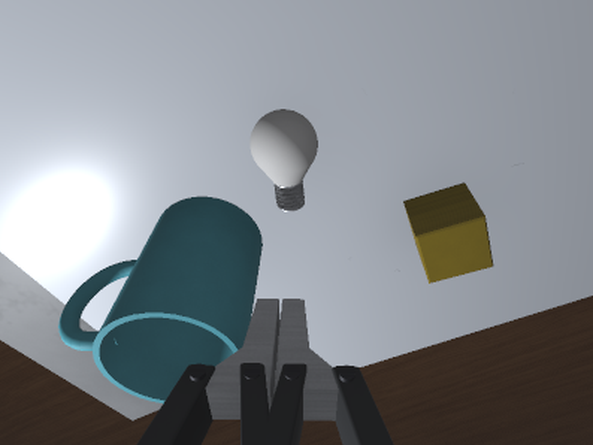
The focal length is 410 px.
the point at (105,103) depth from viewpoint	23 centimetres
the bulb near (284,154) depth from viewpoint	21 centimetres
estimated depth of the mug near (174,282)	20 centimetres
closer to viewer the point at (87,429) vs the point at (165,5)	the point at (165,5)
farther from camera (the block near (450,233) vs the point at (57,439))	the point at (57,439)
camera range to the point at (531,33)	20 centimetres
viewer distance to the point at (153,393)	22 centimetres
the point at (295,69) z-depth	22 centimetres
